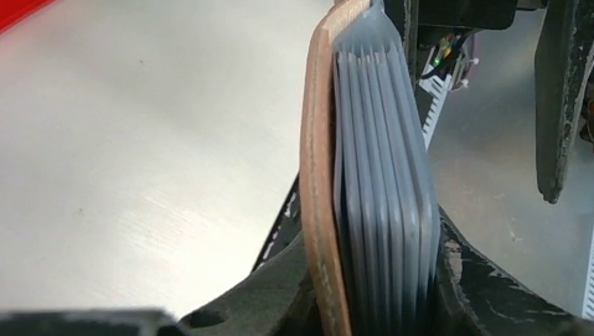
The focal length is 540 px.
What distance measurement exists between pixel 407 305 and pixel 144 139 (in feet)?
1.355

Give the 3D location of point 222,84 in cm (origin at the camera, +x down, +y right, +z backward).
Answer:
(-7.7, -6.7, -51.2)

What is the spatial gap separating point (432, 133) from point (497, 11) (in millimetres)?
456

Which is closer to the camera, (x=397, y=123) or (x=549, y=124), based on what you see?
(x=397, y=123)

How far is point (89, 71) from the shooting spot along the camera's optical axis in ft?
1.502

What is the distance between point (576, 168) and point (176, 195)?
61.1cm

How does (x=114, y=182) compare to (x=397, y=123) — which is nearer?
(x=397, y=123)

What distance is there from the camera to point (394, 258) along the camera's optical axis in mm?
77

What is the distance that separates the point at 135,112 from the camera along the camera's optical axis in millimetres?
469

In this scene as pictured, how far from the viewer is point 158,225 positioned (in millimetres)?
458

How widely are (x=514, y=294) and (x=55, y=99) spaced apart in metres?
0.427

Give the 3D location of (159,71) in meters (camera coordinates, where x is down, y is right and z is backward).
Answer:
(-0.084, -0.116, -0.485)

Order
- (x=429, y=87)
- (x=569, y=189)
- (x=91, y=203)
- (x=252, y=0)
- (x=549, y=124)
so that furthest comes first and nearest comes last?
(x=569, y=189) → (x=429, y=87) → (x=252, y=0) → (x=91, y=203) → (x=549, y=124)

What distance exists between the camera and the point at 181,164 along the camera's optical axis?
0.478 meters

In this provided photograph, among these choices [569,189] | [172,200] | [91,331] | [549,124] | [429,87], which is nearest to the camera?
[91,331]

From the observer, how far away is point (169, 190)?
467 mm

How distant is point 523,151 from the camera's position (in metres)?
0.717

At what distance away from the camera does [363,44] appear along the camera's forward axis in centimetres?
9.6

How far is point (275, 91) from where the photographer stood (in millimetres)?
539

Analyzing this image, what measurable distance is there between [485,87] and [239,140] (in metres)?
0.377

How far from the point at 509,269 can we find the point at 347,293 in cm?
63.4

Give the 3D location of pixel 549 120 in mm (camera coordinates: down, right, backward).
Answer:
(-14, 74, -148)

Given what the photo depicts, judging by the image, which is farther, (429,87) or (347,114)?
(429,87)
